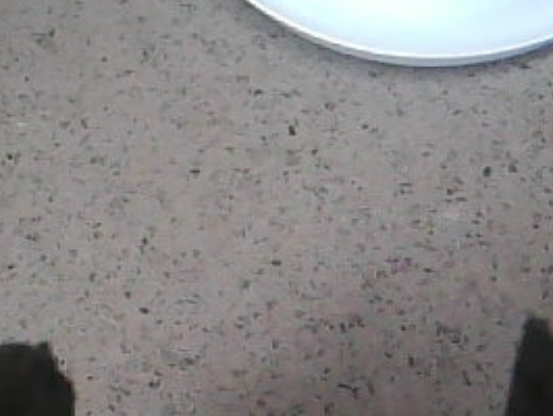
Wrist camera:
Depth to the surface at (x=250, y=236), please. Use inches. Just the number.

12.2

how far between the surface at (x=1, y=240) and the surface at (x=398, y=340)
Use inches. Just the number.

4.9

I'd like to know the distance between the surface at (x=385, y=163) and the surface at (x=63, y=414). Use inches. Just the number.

8.2

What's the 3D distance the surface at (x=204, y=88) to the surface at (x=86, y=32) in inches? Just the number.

1.9

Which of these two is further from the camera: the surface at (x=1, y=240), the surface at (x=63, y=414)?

surface at (x=1, y=240)

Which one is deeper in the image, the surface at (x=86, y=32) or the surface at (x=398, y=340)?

surface at (x=86, y=32)

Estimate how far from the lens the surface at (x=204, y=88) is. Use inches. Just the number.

13.0

